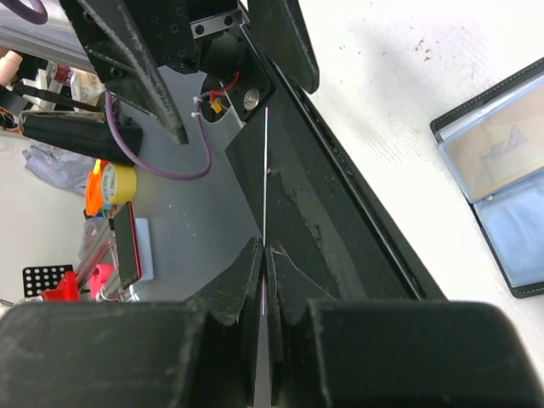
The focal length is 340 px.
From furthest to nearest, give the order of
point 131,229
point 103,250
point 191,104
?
point 103,250 > point 131,229 > point 191,104

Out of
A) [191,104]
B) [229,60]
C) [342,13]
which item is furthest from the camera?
[191,104]

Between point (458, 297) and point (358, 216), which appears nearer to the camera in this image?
point (458, 297)

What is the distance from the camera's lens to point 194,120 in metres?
0.57

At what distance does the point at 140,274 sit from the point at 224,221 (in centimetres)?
22.5

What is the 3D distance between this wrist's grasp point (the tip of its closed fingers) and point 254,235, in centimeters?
30.1

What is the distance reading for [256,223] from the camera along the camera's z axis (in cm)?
44.9

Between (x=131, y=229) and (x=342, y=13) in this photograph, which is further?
(x=131, y=229)

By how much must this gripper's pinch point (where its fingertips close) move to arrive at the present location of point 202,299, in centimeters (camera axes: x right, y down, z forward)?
(-1.3, 0.4, -7.0)

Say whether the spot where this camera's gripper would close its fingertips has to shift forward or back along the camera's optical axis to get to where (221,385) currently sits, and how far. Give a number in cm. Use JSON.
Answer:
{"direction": "back", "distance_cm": 9.4}

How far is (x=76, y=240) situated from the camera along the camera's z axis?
239.0 centimetres

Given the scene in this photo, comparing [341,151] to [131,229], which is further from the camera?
[131,229]

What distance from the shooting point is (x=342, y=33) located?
37.2cm

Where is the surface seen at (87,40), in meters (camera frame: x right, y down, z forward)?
(-0.096, -0.085, 0.173)

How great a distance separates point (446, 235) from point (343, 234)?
102 millimetres

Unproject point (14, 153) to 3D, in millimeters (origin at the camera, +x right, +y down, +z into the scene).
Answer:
(-1939, -374, 2510)

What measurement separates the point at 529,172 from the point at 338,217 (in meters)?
0.17

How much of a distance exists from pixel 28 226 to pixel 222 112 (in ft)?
7.72

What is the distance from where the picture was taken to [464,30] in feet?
0.94

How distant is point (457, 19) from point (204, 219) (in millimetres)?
408

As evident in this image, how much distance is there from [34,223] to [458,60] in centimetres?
269.0

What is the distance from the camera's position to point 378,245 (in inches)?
12.98

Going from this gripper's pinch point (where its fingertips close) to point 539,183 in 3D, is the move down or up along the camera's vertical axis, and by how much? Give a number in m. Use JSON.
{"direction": "up", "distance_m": 0.033}

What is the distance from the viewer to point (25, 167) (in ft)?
8.15

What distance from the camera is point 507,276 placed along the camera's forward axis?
24.9 centimetres

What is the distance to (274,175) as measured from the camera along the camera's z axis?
0.43m

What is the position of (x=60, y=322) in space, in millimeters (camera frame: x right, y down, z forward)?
(-20, 12, 32)
